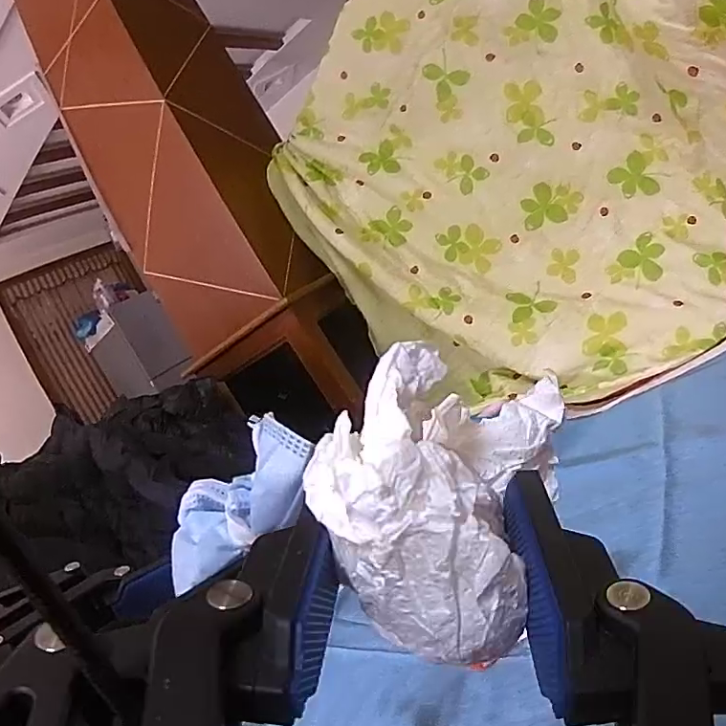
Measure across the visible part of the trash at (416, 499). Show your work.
Real size ≈ 3.9 cm
Opposite edges: (304, 475), (502, 518)
Size in the image = √((502 − 304)² + (518 − 475)²) = 203 px
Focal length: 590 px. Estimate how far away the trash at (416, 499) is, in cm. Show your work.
Depth = focal length × real size / size in the image = 590 × 3.9 / 203 = 11.3 cm
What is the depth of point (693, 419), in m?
0.72
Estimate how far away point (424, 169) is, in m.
1.28
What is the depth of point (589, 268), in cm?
114.1
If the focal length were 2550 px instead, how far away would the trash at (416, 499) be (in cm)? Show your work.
Depth = focal length × real size / size in the image = 2550 × 3.9 / 203 = 49.0 cm
